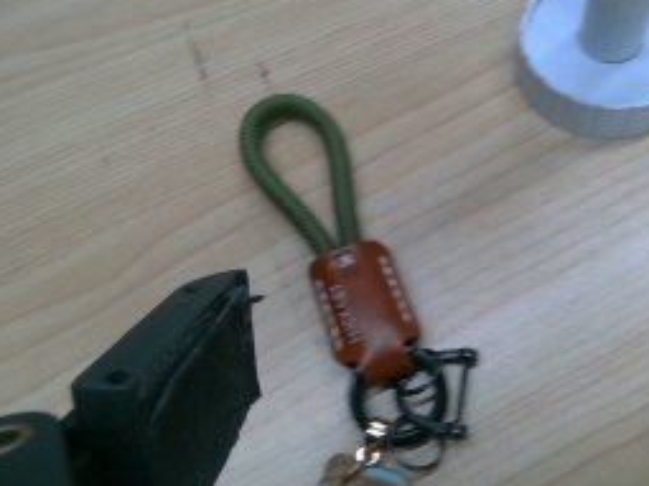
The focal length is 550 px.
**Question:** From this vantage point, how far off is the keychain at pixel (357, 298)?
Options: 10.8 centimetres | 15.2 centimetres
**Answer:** 15.2 centimetres

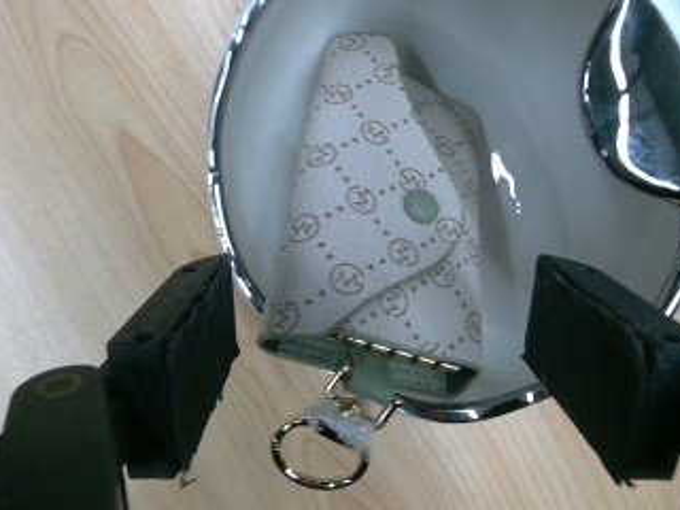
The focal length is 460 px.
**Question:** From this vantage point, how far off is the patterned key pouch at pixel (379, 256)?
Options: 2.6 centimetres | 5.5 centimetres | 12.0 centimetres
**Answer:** 12.0 centimetres

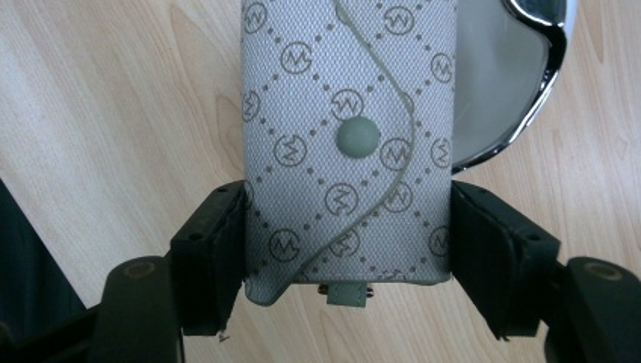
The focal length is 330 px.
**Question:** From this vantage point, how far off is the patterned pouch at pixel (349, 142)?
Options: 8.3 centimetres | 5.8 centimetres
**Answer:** 8.3 centimetres

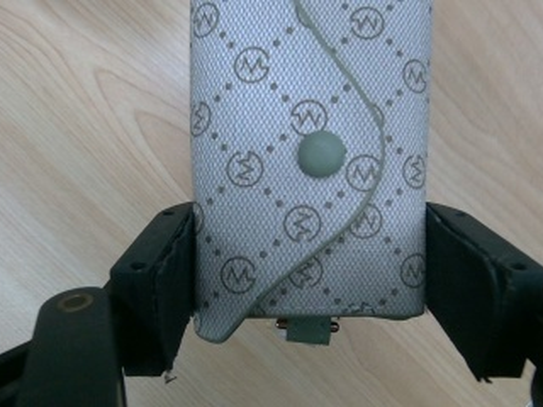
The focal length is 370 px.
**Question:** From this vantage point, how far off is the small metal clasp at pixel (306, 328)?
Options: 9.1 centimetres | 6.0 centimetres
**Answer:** 9.1 centimetres

